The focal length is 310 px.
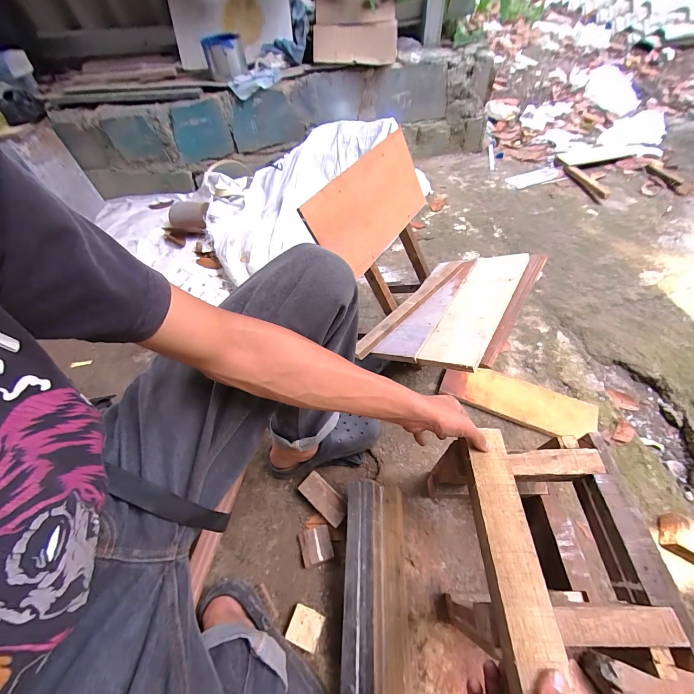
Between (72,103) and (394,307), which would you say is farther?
(72,103)

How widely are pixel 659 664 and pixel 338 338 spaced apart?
51.5cm

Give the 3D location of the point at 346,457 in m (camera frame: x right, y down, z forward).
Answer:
(-0.001, 0.258, 0.715)

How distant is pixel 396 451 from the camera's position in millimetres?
723

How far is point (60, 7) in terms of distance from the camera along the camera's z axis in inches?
48.70

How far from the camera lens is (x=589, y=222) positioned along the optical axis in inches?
46.72

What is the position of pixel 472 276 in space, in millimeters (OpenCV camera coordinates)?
(296, -165, 725)

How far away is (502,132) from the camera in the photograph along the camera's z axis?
1676mm

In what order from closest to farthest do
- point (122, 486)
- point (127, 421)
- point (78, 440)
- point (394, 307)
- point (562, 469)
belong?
1. point (78, 440)
2. point (122, 486)
3. point (127, 421)
4. point (562, 469)
5. point (394, 307)

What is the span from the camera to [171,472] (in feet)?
1.164

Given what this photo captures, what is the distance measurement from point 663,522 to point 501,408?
1.118 feet

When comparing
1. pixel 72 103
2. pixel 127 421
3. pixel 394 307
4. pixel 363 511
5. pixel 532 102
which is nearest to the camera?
pixel 127 421

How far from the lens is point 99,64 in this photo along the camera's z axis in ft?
4.325

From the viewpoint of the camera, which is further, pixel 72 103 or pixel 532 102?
pixel 532 102

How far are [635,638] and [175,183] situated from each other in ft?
6.032

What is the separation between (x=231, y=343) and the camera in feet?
1.001

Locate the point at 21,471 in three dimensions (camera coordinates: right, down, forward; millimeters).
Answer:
(-211, 81, 199)

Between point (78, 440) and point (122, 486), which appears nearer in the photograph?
point (78, 440)

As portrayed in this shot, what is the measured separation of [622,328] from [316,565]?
3.349 ft

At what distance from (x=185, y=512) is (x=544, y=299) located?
1.076 meters

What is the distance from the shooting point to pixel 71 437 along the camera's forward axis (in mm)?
244

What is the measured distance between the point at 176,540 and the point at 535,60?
3017mm

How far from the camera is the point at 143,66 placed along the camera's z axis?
1.278m
